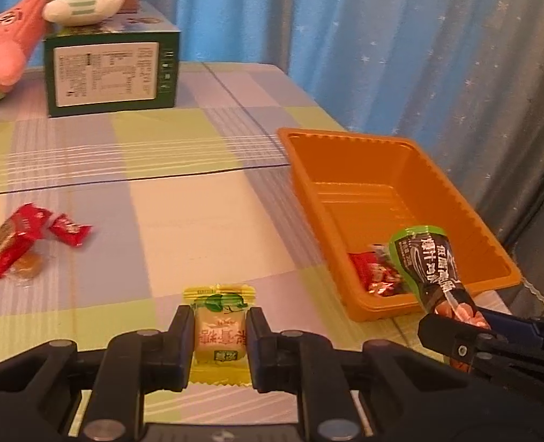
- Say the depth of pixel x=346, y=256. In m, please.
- Roughly 0.34 m from the viewpoint.
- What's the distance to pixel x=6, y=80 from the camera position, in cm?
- It's roughly 47 cm from the lens.
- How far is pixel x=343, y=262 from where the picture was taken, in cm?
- It's 33 cm away.
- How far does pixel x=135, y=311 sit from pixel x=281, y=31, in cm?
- Just about 71 cm.
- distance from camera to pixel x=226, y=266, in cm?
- 39 cm, roughly.
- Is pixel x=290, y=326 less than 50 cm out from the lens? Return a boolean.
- true
